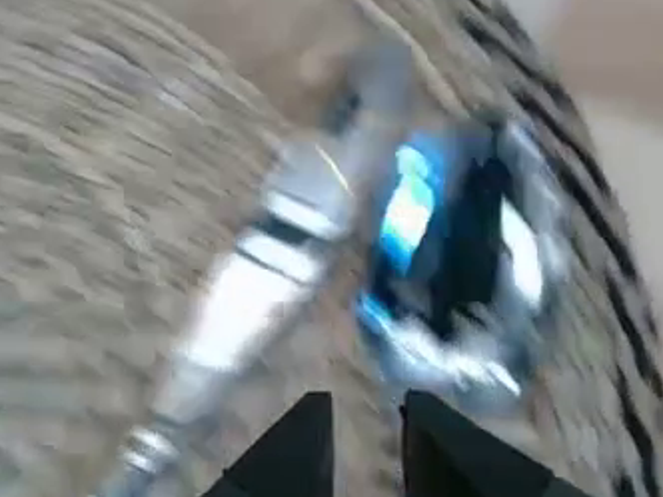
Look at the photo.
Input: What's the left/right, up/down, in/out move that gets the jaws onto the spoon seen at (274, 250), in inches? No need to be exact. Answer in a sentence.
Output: The hand-frame displacement from the fingertips to the spoon seen at (274, 250) is 1 inch left, 0 inches up and 3 inches forward.
